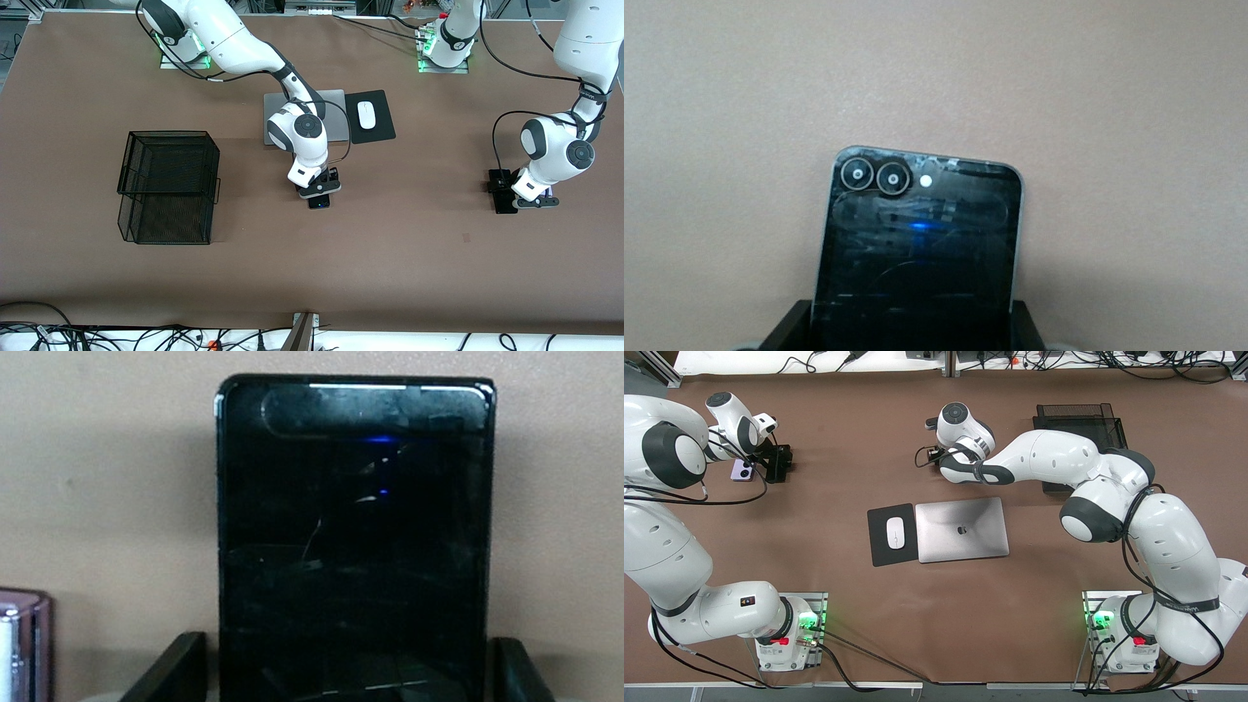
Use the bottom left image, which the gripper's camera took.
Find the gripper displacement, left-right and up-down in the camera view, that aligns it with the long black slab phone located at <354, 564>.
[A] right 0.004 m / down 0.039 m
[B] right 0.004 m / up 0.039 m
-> [B] right 0.004 m / up 0.039 m
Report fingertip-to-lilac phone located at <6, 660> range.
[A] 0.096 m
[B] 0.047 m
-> [A] 0.096 m
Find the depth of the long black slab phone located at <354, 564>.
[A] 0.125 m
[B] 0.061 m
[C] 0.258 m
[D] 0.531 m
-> [A] 0.125 m
